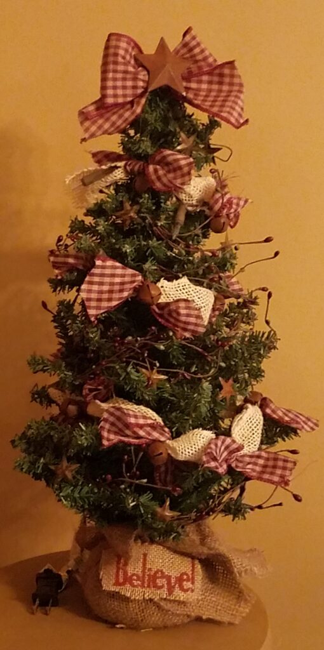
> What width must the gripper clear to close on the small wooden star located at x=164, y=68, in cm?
4.1 cm or so.
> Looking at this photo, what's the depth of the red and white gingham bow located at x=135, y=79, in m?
Approximately 0.840 m.
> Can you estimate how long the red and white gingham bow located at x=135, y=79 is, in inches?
It comes to about 5.3 in.
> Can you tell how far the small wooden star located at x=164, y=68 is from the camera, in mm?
Roughly 841 mm from the viewpoint.
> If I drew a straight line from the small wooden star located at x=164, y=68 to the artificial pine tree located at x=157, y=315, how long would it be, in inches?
I get 7.9 in.
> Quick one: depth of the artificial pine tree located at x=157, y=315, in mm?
About 820 mm.
